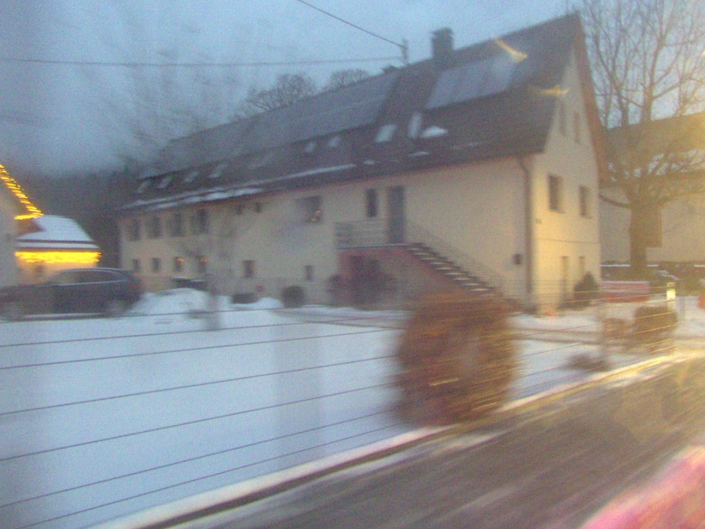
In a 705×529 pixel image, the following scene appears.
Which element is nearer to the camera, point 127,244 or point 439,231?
point 439,231

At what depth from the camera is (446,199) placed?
61.6 ft

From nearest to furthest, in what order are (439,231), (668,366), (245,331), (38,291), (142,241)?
(668,366), (245,331), (38,291), (439,231), (142,241)

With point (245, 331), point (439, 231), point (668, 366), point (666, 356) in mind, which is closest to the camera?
point (668, 366)

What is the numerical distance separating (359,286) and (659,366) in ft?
44.7

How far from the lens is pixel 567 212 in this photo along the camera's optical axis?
19.3 m

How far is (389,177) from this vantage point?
20.2 m

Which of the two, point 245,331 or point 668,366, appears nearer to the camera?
point 668,366

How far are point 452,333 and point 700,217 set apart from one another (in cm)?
4923

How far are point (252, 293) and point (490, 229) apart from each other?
9068mm

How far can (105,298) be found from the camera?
54.9 feet

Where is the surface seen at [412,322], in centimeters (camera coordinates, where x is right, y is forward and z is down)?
(52, 468, 48)

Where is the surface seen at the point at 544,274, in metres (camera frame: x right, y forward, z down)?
(5.98, 17.10, 0.31)

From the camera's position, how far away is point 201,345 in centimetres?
826

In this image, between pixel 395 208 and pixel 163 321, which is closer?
pixel 163 321

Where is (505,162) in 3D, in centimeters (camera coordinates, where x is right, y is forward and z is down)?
(490, 1747, -316)

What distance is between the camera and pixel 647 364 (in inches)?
302

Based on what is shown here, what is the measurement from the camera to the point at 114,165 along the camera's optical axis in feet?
32.9

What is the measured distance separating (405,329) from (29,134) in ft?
10.8

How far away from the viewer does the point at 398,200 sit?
2047 cm

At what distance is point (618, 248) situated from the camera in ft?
162

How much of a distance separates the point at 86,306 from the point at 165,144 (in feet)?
29.5

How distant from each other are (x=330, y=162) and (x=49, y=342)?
50.1 feet
